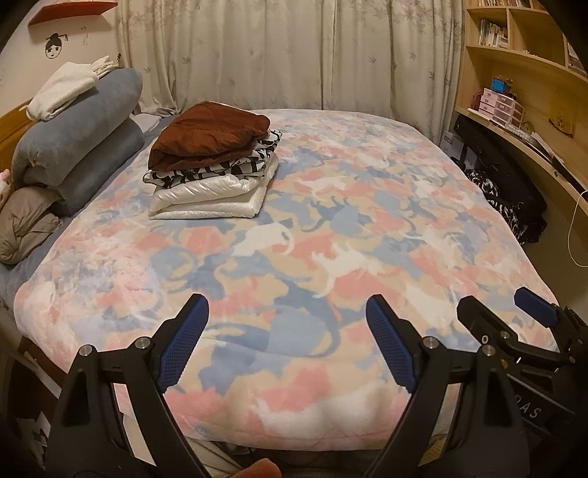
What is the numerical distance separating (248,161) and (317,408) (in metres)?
0.502

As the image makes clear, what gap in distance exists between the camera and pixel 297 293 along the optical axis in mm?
389

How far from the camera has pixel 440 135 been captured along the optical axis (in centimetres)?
141.9

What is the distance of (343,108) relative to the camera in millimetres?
1550

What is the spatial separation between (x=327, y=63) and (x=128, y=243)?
5.426 ft

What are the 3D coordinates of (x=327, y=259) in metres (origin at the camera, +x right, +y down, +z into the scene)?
(0.078, 0.055, 0.450)

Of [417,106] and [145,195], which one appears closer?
[145,195]

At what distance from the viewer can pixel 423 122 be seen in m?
1.361

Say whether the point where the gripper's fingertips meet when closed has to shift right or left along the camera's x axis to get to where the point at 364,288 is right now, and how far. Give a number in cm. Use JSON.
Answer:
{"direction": "right", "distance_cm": 13.9}

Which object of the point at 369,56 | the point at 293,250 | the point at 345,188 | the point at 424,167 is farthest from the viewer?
the point at 369,56

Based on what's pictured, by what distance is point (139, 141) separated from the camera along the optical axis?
1.010 m

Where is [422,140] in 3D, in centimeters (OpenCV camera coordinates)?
(83.7, -57.6, 116.2)

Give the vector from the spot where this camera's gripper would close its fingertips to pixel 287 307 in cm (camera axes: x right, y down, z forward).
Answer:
(-0.3, 9.2, 23.7)

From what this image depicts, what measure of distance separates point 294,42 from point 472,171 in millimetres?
1550

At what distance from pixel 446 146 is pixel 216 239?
1838mm

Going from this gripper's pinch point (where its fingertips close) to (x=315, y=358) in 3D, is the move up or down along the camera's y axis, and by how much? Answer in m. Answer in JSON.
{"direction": "down", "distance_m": 0.153}

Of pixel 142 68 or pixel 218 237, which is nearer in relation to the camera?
pixel 218 237

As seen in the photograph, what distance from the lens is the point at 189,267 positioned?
17.47 inches

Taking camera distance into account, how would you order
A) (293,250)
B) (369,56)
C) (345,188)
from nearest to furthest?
(293,250) < (345,188) < (369,56)

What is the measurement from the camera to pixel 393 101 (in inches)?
57.26

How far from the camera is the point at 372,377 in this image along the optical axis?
0.889 ft

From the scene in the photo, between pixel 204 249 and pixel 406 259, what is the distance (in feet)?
1.477

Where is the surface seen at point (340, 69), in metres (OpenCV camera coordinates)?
(0.382, -1.199, 1.331)

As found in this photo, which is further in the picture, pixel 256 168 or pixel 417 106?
pixel 417 106

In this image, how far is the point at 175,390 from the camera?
245mm

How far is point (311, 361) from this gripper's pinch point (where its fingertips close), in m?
0.230

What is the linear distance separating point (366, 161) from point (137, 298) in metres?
0.890
